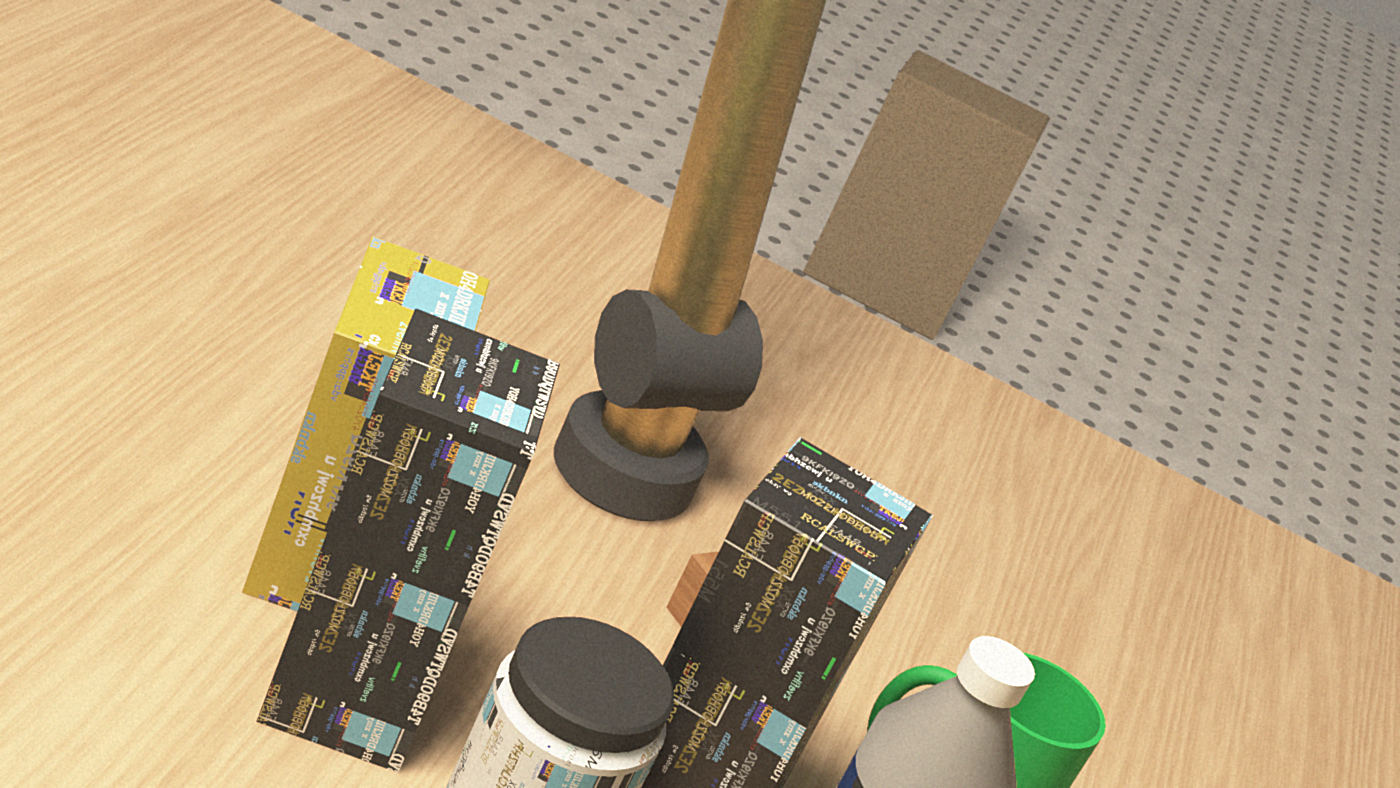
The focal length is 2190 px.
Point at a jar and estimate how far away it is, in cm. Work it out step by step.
Position in the image: (569, 712)
Edge pixels: (484, 701), (673, 701)
Apparent size = 673 - 484 = 189 px
True size ~ 8.2 cm
Distance from the camera = focal length * true size / apparent size = 2190 * 8.2 / 189 = 95.0 cm
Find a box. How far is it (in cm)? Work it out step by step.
Position in the image: (409, 539)
Edge pixels: (331, 748), (489, 337)
Apparent size = sqrt((489 - 331)**2 + (748 - 337)**2) = 440 px
True size ~ 20.5 cm
Distance from the camera = focal length * true size / apparent size = 2190 * 20.5 / 440 = 102.0 cm
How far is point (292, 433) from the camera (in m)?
1.19
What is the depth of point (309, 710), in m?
1.00
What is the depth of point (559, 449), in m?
1.26
